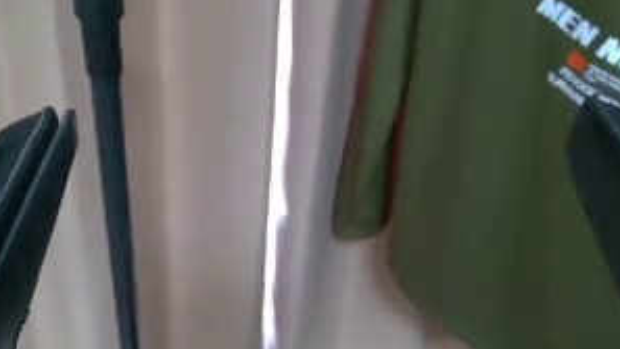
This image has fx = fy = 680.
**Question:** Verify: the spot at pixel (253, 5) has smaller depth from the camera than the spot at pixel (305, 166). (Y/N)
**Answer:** Y

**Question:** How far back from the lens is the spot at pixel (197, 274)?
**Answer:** approx. 81.8 cm

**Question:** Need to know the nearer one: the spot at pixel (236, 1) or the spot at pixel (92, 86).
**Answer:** the spot at pixel (92, 86)

